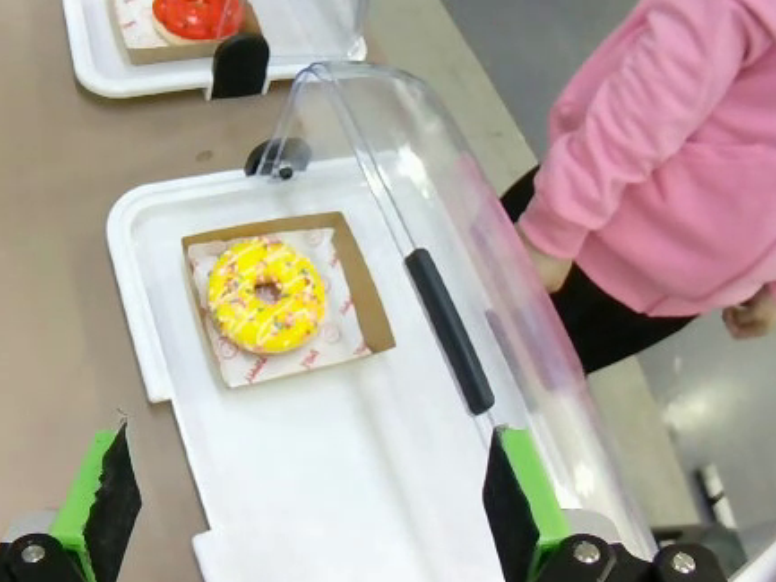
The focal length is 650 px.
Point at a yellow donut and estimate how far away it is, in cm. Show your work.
Location: (266, 291)
Edge pixels: (208, 295), (323, 295)
Apparent size = 323 − 208 = 115 px
Real size ≈ 9.0 cm
Depth = focal length × real size ÷ apparent size = 650 × 9.0 ÷ 115 = 50.9 cm
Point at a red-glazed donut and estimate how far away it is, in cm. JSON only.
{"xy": [190, 4], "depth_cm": 63.0}
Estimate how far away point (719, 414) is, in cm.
175.7
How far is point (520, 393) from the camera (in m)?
0.332
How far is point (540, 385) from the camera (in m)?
0.346
